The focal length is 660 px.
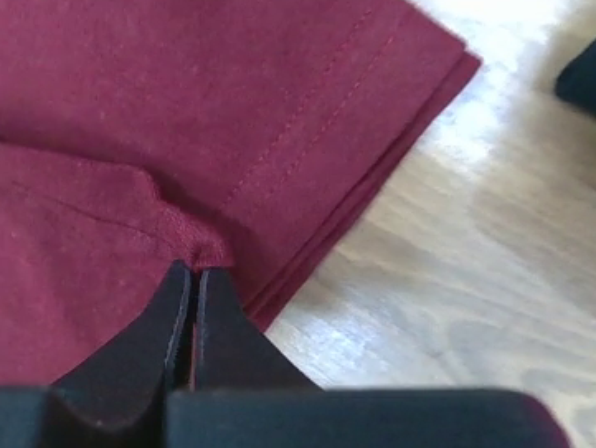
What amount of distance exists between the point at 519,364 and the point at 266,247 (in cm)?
7.0

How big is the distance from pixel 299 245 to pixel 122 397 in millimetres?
88

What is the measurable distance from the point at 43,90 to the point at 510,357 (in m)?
0.133

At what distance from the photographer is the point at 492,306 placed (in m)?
0.167

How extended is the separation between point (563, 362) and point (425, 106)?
0.243 feet

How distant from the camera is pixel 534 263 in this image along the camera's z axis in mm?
163

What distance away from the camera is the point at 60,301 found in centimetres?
16.6

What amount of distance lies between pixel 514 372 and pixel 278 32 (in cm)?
10.3

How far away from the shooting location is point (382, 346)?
171 millimetres

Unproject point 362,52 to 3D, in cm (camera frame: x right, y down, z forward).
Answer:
(1.4, -3.9, 14.8)

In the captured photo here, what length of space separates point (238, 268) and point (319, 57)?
0.177ft

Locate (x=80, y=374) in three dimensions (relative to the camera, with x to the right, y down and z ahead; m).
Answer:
(-0.028, 0.020, 0.083)

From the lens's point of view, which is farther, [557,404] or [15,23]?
[557,404]

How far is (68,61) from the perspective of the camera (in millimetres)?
149

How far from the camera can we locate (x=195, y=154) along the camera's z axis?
155 millimetres

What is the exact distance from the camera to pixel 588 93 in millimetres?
138

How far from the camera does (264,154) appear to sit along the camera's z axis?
15.5 centimetres

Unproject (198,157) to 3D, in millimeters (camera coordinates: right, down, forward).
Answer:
(-24, -16, 155)

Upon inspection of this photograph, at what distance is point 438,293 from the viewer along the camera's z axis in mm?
167

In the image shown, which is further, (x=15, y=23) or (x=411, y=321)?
(x=411, y=321)
